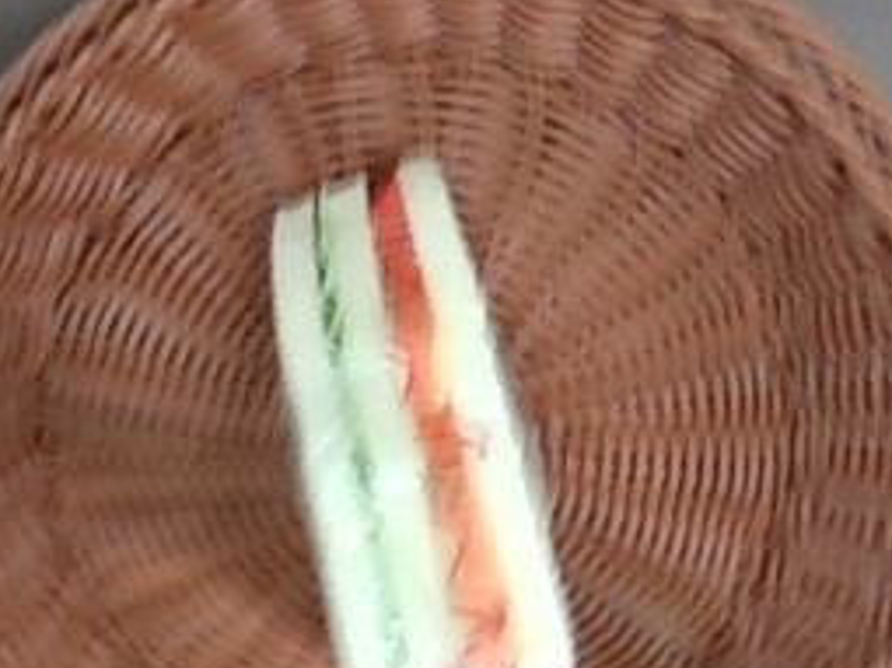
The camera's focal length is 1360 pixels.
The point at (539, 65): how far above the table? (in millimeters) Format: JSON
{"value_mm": 18}
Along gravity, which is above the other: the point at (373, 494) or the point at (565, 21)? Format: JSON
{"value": "point at (373, 494)"}
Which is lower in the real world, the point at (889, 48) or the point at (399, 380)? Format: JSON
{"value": "point at (889, 48)"}
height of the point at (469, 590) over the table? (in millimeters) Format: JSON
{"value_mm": 107}
